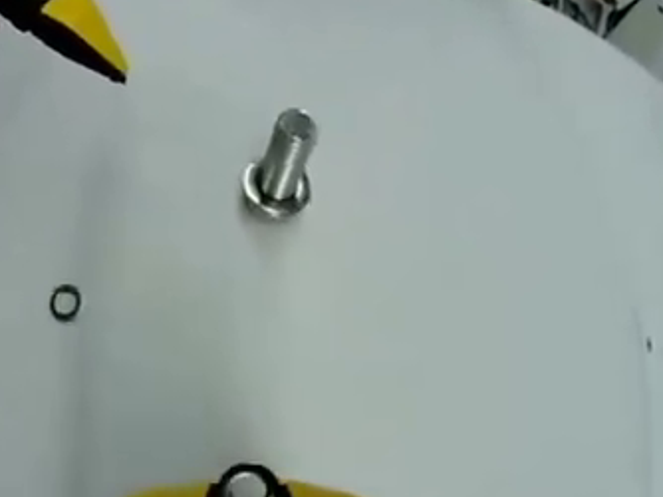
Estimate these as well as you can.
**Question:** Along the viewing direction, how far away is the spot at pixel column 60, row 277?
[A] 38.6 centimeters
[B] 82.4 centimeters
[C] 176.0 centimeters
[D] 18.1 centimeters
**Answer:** D

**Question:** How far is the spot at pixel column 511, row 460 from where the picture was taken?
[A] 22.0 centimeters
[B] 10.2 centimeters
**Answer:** A

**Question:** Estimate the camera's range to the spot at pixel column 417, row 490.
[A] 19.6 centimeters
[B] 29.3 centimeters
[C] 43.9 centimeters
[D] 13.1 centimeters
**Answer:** A

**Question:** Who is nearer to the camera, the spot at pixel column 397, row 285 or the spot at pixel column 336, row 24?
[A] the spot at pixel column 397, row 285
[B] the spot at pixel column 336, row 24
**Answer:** A

